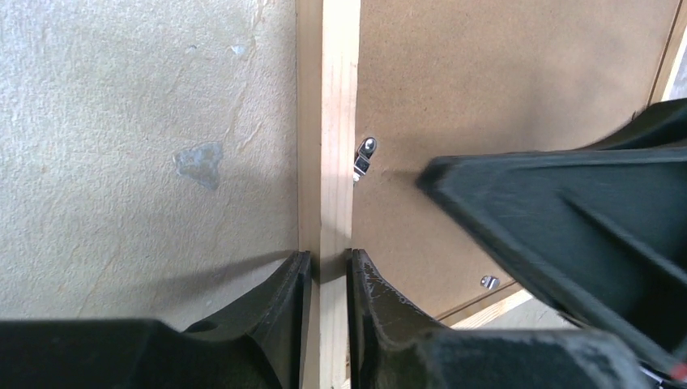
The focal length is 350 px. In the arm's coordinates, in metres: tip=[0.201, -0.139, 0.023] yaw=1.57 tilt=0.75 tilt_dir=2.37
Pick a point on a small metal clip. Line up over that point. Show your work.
Small metal clip: pixel (368, 146)
Spot straight below the gripper: (330, 256)
Gap right in the picture ≈ 0.023 m
Gap up in the picture ≈ 0.044 m
Picture right, in the arm's axes = (cos(yaw), sin(yaw)) = (cos(1.57), sin(1.57)) = (0.001, 1.000)
Picture up, in the arm's axes = (-sin(yaw), cos(yaw)) = (-1.000, 0.001)
Move = gap right * picture right + gap up * picture up = 0.023 * (0.001, 1.000) + 0.044 * (-1.000, 0.001) = (-0.044, 0.023) m
Target = tip + move = (0.201, -0.139) + (-0.044, 0.023) = (0.157, -0.116) m
Length of the move = sqrt((-0.044)^2 + 0.023^2) = 0.050 m
Already lined up (within 0.02 m)? 0.050 >= 0.02, so no
